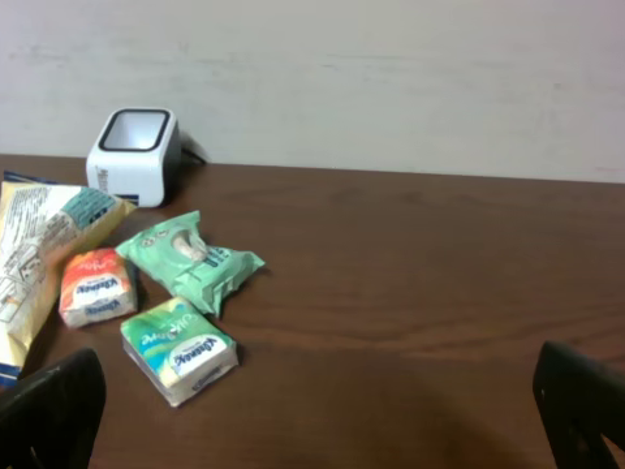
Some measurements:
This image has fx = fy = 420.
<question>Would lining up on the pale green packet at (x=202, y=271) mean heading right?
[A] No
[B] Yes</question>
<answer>[A]</answer>
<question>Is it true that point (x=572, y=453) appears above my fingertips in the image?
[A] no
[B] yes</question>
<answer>[A]</answer>
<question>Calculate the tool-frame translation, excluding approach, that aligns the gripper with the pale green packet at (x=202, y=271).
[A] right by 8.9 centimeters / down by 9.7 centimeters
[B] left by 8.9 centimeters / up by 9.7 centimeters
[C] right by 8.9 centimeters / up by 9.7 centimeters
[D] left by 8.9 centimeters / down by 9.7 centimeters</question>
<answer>[D]</answer>
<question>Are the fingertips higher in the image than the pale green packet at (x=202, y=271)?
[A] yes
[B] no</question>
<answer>[B]</answer>
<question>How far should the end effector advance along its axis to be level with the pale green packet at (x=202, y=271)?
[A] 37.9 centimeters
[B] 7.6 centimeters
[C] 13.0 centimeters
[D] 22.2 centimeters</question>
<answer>[D]</answer>
